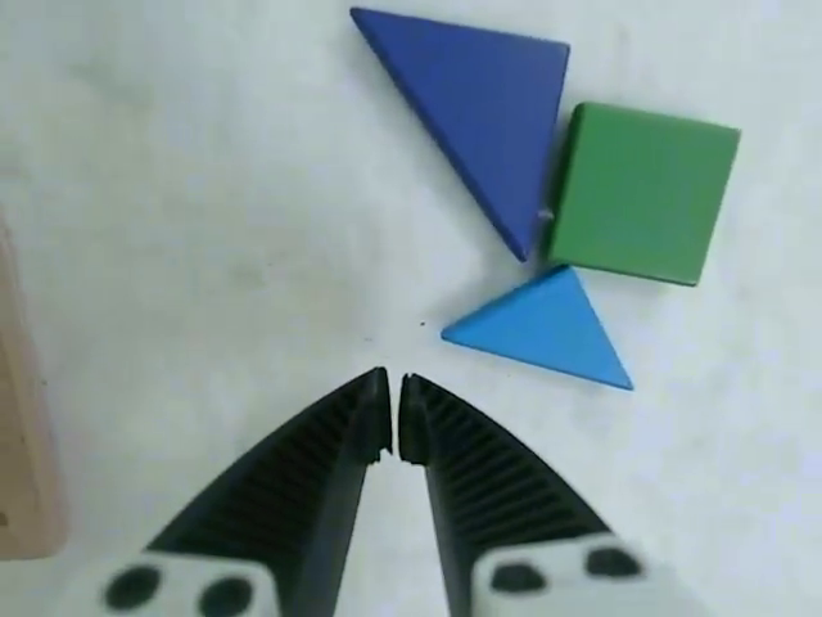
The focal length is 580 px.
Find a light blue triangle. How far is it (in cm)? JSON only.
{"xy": [547, 330], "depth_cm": 13.7}
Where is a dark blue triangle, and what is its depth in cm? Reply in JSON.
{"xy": [482, 95], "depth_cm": 12.8}
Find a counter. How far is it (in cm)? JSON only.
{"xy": [193, 193], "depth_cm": 14.0}
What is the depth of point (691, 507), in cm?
15.4
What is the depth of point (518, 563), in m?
0.076
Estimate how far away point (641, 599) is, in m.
0.071
